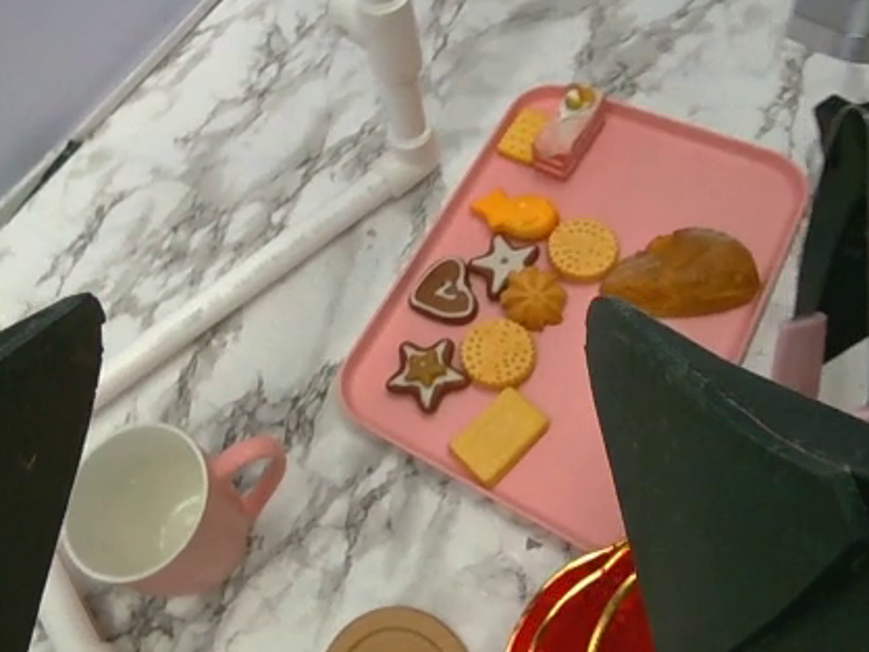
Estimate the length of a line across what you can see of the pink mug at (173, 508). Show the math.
Actual size ≈ 8.2 cm
Edge pixels: (163, 594), (182, 433)
Size in pixels = √((182 - 163)² + (594 - 433)²) = 162 px
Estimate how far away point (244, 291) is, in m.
0.58
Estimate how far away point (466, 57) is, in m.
0.69
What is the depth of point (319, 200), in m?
0.64
